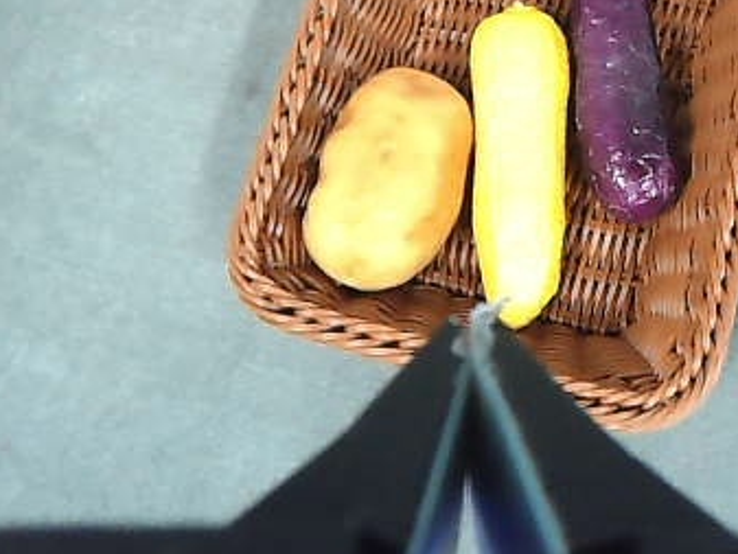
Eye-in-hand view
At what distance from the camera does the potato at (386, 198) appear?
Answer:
Close to 381 mm.
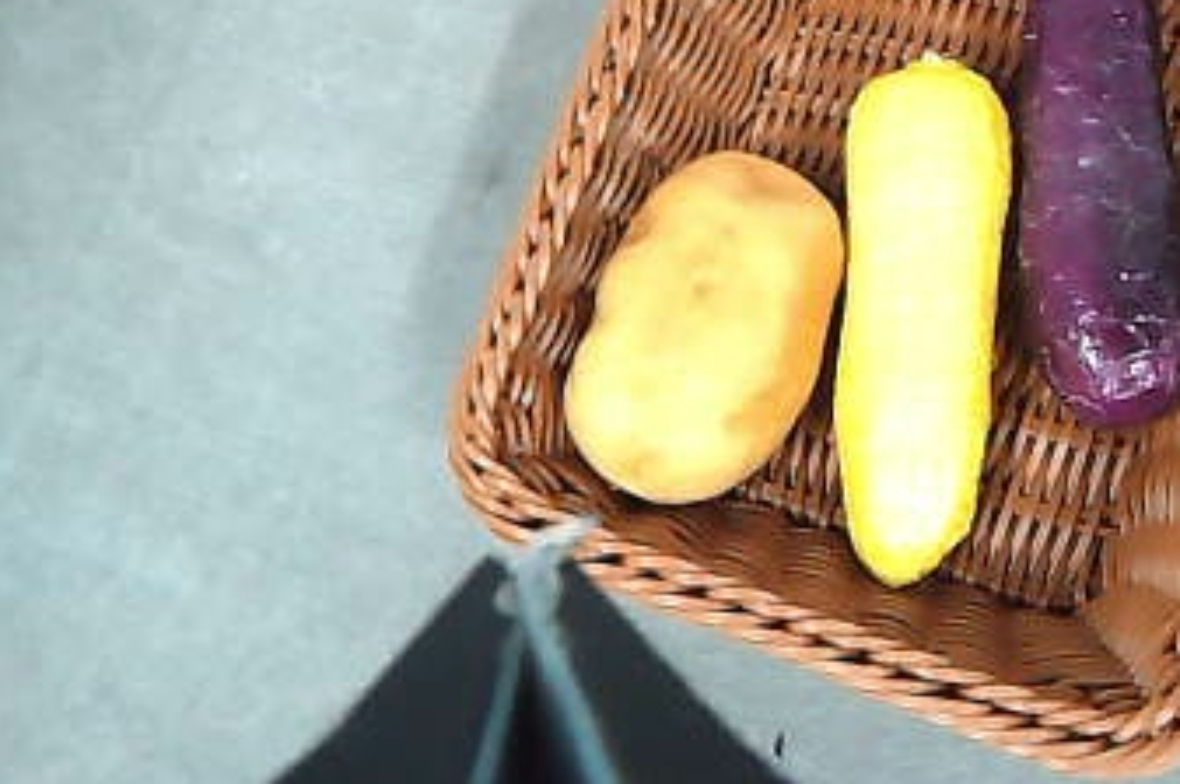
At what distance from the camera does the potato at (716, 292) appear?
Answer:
Close to 386 mm.
